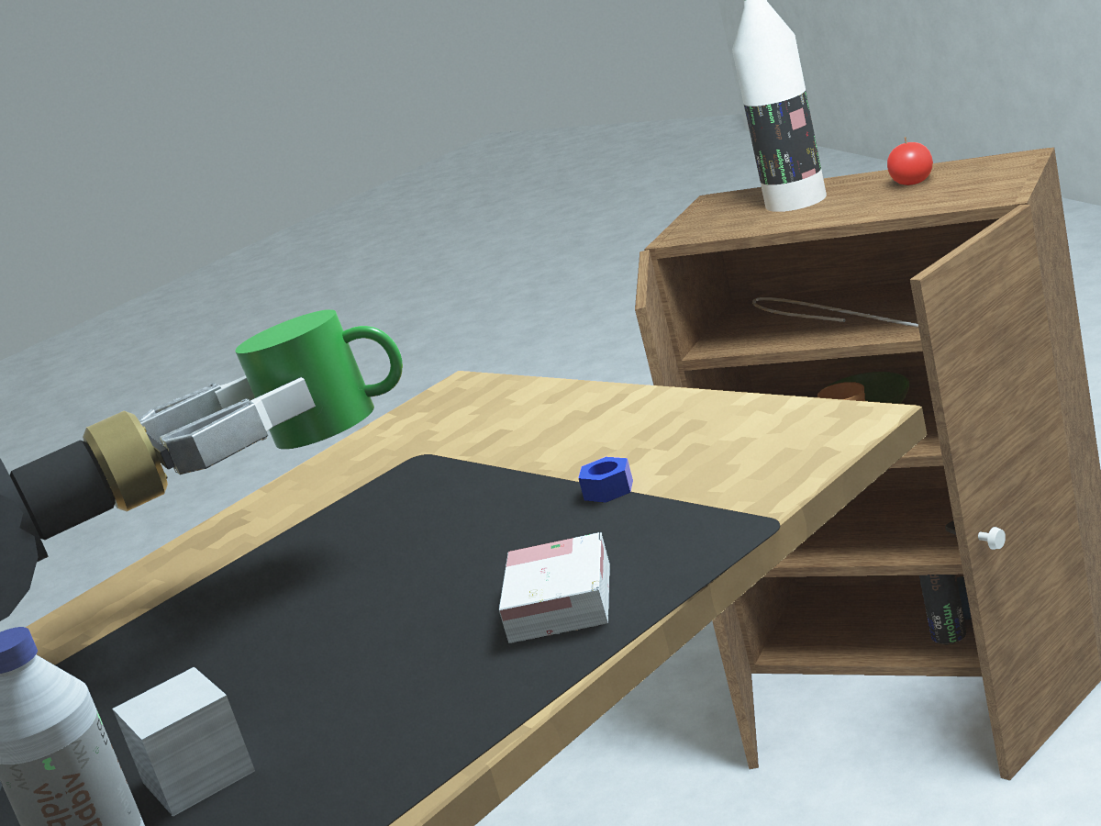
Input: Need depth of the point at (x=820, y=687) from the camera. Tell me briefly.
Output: From the viewpoint of this photo, the point at (x=820, y=687) is 241.8 cm away.
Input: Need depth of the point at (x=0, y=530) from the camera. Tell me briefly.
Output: From the viewpoint of this photo, the point at (x=0, y=530) is 113.9 cm away.
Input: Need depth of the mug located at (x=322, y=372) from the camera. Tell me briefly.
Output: From the viewpoint of this photo, the mug located at (x=322, y=372) is 122.6 cm away.
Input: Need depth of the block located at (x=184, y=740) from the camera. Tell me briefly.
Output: From the viewpoint of this photo, the block located at (x=184, y=740) is 99.1 cm away.
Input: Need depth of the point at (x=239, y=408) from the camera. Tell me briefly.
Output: From the viewpoint of this photo, the point at (x=239, y=408) is 118.0 cm away.
